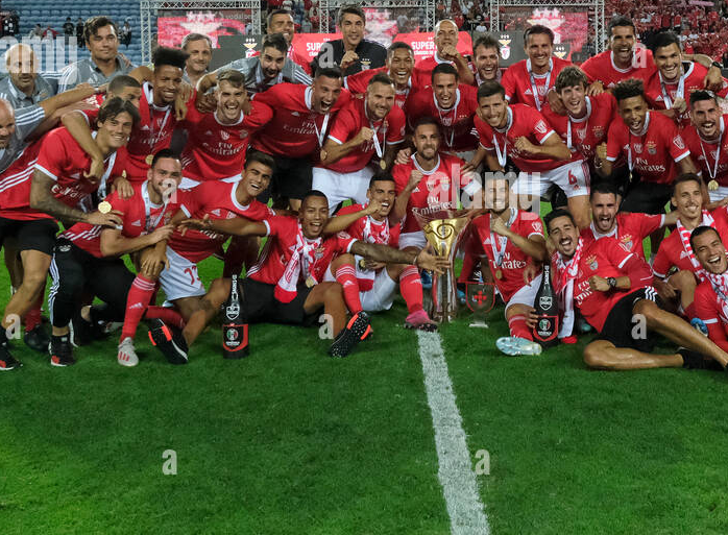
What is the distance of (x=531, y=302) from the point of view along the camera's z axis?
7.11 metres

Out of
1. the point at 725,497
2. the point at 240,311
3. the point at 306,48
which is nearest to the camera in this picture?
the point at 725,497

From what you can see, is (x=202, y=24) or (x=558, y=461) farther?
(x=202, y=24)

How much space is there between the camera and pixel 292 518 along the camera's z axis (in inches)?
176

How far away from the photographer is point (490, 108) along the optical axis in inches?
298

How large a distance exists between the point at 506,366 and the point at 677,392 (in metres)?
1.16

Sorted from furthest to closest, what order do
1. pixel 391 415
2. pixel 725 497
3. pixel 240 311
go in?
pixel 240 311 → pixel 391 415 → pixel 725 497

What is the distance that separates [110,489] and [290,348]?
235cm

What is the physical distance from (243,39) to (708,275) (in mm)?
24132

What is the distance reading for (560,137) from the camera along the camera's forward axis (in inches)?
313

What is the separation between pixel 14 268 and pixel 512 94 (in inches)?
164

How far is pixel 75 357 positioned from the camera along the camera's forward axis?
696 cm

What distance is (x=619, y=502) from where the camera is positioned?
4.43 m

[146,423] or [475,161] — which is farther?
[475,161]

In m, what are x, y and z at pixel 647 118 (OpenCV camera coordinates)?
(2.22, -1.17, 7.60)

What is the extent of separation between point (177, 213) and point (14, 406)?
6.13 feet

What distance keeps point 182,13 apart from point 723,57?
1669 centimetres

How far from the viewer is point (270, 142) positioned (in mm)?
8561

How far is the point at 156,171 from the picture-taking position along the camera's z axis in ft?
23.1

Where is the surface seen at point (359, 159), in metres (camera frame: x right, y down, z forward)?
(-0.03, -0.89, 8.23)

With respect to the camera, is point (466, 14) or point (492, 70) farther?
point (466, 14)

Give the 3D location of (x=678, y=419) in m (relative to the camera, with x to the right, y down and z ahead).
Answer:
(1.74, 0.85, 5.38)

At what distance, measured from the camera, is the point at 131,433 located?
558 centimetres
